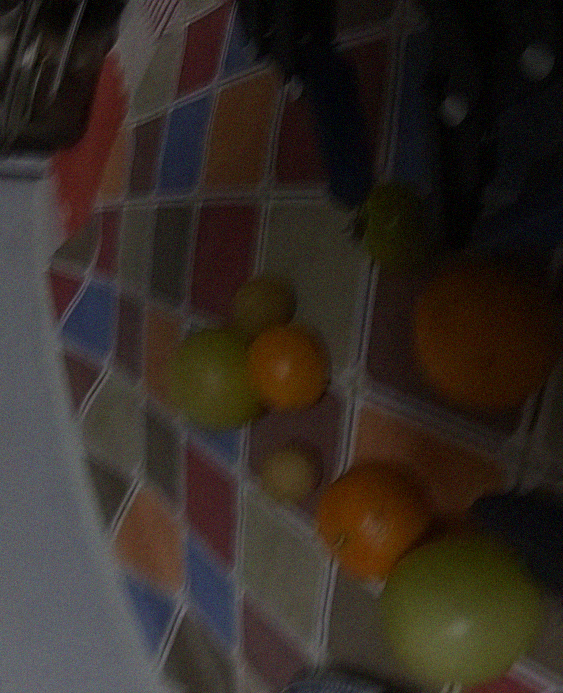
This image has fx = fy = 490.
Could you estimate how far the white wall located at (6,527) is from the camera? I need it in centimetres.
35.6 centimeters
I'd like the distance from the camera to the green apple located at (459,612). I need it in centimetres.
11.0 centimeters
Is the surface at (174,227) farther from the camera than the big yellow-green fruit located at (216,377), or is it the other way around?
the surface at (174,227)
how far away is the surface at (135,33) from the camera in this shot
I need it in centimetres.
44.4 centimeters
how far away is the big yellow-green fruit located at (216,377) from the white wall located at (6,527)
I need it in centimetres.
29.5 centimeters
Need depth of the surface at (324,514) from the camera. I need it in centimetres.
16.2 centimeters
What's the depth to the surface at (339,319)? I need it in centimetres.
19.8 centimeters
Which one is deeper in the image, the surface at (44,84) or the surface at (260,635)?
the surface at (44,84)
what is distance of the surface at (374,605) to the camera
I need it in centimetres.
18.6 centimeters
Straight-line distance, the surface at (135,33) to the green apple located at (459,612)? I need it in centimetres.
57.7 centimeters
